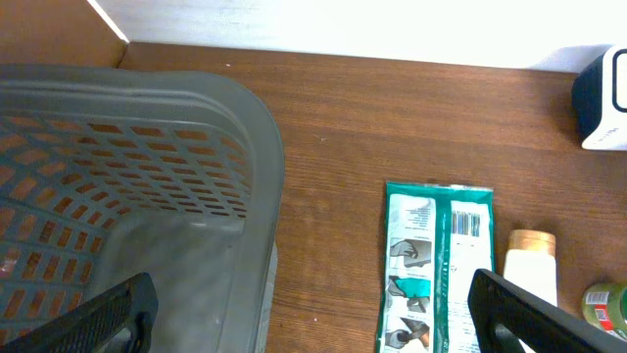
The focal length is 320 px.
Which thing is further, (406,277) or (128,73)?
(406,277)

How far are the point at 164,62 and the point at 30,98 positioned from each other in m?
0.398

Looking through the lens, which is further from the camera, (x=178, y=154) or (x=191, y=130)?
(x=178, y=154)

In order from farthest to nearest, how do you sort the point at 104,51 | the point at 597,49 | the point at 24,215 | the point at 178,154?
the point at 104,51, the point at 597,49, the point at 24,215, the point at 178,154

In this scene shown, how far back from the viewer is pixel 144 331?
9.0cm

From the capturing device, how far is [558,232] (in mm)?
426

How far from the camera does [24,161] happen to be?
30.6cm

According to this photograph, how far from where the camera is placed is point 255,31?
54.5cm

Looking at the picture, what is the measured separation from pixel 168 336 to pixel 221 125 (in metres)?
0.310

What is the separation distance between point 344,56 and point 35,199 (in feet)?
1.560

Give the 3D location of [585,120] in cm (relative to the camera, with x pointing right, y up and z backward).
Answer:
(39.4, 8.3, -45.8)

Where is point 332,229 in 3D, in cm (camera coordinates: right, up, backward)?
(2.5, -7.4, -44.6)

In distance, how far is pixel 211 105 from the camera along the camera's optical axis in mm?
193

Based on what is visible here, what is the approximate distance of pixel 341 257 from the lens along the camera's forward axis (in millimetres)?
431

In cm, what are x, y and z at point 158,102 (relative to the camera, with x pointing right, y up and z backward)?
(-10.0, 4.8, -20.2)

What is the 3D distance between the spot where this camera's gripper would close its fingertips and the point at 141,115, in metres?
0.188

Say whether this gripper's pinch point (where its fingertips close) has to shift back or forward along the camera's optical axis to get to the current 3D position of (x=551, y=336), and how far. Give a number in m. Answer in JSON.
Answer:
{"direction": "back", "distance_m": 0.030}

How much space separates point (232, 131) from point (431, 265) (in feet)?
1.038

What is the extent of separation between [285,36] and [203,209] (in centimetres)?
32.8

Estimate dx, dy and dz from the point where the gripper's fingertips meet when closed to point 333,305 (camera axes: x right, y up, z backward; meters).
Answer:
(0.025, -0.131, -0.314)

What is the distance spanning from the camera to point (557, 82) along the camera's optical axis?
51.4 cm

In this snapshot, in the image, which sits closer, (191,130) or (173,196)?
(191,130)

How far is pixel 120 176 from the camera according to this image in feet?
1.093

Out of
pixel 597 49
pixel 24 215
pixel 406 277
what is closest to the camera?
pixel 24 215

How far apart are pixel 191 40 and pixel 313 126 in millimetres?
297

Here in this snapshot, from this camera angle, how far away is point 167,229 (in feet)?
1.404

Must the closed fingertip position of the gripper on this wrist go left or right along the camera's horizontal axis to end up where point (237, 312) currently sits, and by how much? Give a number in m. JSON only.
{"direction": "left", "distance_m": 0.034}
